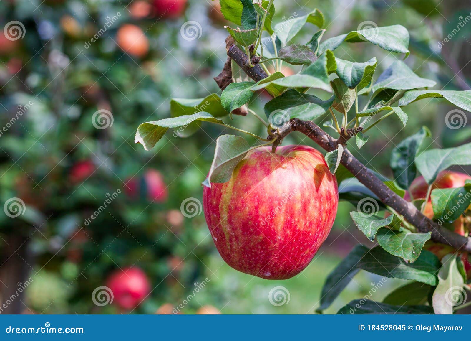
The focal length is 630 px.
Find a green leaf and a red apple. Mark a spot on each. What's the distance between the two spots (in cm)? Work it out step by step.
Green leaf: pixel (382, 309), depth ≈ 39.7 cm
Red apple: pixel (273, 211), depth ≈ 35.2 cm
Offset across the image ≈ 9.6 cm
Depth offset = 39.7 - 35.2 = 4.5 cm
Total distance = sqrt(offset across the image^2 + depth offset^2) = sqrt(9.6^2 + 4.5^2) = 10.6 cm
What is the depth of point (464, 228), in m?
0.427
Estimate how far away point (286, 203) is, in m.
0.354
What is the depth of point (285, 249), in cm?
36.2
